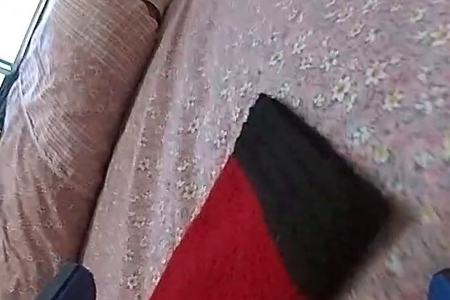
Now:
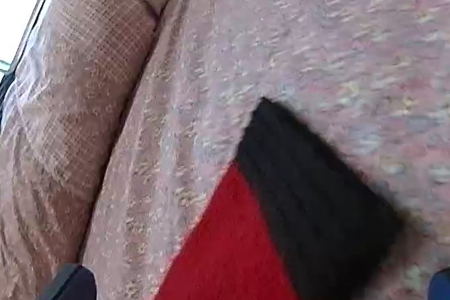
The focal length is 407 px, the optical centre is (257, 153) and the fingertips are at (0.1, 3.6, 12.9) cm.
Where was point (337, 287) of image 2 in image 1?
[328, 271]
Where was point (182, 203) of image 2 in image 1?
[184, 196]
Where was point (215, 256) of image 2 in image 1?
[214, 246]
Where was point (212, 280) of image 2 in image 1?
[210, 269]
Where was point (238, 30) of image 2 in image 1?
[239, 30]
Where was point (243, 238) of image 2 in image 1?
[240, 228]
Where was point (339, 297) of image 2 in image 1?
[329, 280]
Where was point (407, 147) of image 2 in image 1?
[395, 137]
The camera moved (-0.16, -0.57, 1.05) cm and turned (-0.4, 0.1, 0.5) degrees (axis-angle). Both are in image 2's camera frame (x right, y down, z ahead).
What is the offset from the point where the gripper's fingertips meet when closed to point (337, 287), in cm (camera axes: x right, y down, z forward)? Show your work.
In image 1: (328, 271)
Lens distortion: too large to triangulate
Depth ≈ 13.5 cm
Right of the camera ≈ 2.8 cm
Down from the camera ≈ 4.7 cm
Offset = (right, down, depth) - fingertips = (2.8, 4.7, 13.5) - (0.1, 3.6, 12.9) = (2.7, 1.1, 0.6) cm
Between the fingers? maybe
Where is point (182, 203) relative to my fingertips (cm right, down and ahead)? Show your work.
In image 1: (184, 196)
Lens distortion: small
Corrected for the turn = (184, 196) rotated by (0.4, -0.1, -0.5) degrees = (184, 194)
Disparity in y = 194 - 203 = -9 px, too small to triangulate
Depth ≈ 25.4 cm
Right of the camera = (x - centre x) × depth / focal length = (182 - 257) × 25.4 / 407 = -4.7 cm
Down from the camera = (y - centre y) × depth / focal length = (203 - 153) × 25.4 / 407 = 3.1 cm
Offset = (right, down, depth) - fingertips = (-4.7, 3.1, 25.4) - (0.1, 3.6, 12.9) = (-4.8, -0.5, 12.5) cm
Between the fingers? no
